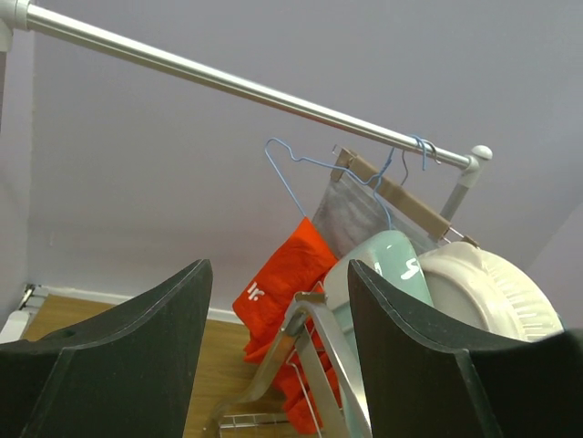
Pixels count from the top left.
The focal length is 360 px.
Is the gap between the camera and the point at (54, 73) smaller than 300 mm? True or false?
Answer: false
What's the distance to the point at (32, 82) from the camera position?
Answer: roughly 547 mm
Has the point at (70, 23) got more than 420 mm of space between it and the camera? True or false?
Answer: false
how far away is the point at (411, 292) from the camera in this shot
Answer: roughly 313 mm
